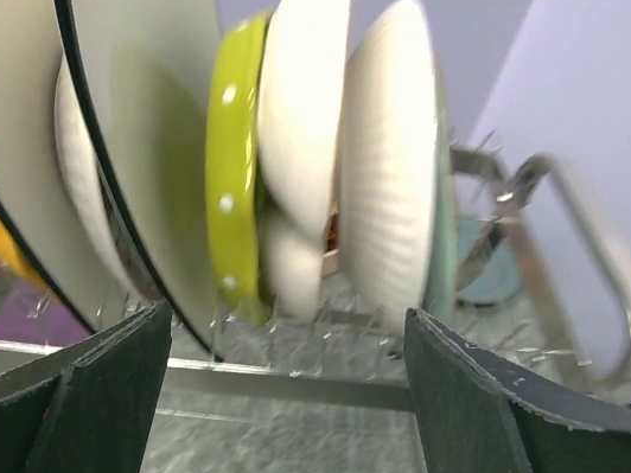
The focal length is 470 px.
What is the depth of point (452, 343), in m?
0.11
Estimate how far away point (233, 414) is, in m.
0.61
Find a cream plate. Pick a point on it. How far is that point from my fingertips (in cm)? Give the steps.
Where the fingertips would meet: pixel (287, 316), depth: about 14.9 cm
Cream plate: pixel (387, 198), depth: about 21.5 cm
Forward = object depth - fingertip depth = 21.5 - 14.9 = 6.6 cm
Right of the fingertips: about 4.4 cm
Down from the fingertips: about -4.7 cm
Straight-line distance = sqrt(forward^2 + right^2 + down^2) = sqrt(6.6^2 + 4.4^2 + (-4.7)^2) = 9.2 cm
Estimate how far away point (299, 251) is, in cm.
22.6
